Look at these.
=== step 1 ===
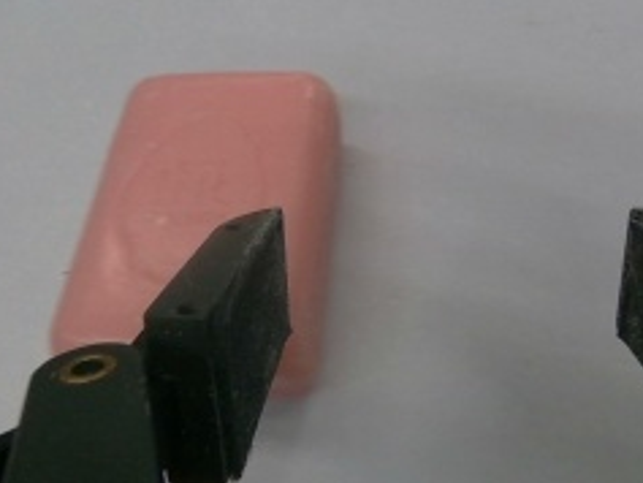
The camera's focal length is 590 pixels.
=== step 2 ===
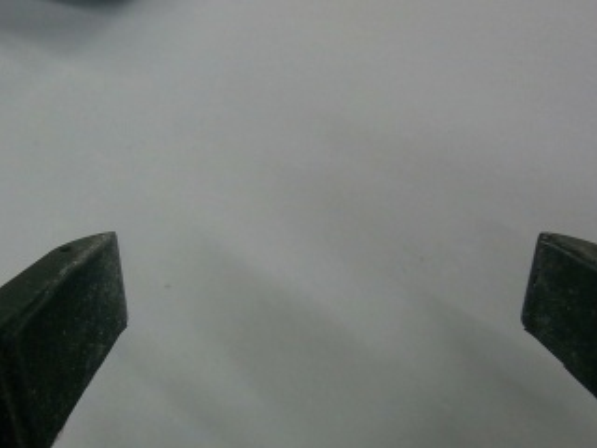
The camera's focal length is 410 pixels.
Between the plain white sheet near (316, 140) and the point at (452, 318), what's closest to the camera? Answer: the point at (452, 318)
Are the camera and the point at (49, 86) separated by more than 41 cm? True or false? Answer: false
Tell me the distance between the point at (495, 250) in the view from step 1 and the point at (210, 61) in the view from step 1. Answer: around 10.8 cm
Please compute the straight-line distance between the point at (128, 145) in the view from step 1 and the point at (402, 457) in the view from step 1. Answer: around 9.3 cm
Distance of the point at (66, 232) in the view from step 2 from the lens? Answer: around 13.9 cm
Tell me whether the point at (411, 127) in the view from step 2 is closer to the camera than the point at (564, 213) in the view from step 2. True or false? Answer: false
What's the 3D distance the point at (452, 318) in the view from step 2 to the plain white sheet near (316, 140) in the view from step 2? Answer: around 7.7 cm
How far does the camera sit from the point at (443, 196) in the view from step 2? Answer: around 13.3 cm
